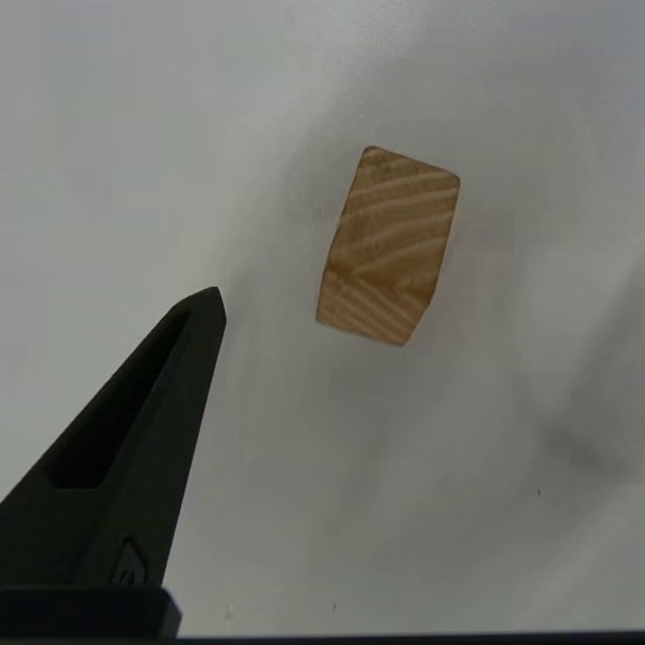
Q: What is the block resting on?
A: The block is resting on a whitish-grey surface.
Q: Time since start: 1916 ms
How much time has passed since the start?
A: 1916 ms have passed since the start.
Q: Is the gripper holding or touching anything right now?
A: No, the visible black gripper finger isn't holding or touching the block.
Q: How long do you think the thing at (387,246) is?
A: Estimated 4.8 centimeters.
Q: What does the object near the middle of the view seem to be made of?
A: Wood with visible grain
